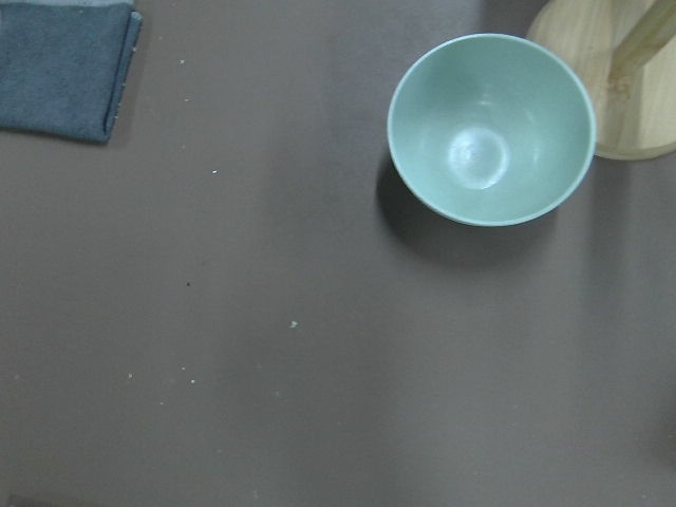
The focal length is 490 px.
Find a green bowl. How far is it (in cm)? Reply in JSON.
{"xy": [491, 126], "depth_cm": 37.1}
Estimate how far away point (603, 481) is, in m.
0.337
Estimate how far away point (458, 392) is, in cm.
35.4
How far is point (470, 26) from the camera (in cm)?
39.4
